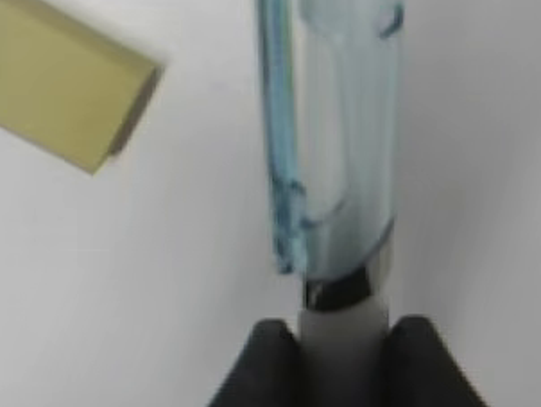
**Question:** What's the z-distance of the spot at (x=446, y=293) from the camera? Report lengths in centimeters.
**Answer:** 17.0 centimeters

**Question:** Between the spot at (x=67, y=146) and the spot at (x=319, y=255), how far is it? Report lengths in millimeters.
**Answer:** 74 millimeters

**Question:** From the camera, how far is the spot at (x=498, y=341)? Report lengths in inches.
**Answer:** 6.8 inches

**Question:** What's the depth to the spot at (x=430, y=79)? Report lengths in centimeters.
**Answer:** 15.2 centimeters

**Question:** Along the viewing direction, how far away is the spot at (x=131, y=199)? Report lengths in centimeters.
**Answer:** 16.8 centimeters

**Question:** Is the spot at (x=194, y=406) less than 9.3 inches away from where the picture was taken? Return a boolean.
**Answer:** true

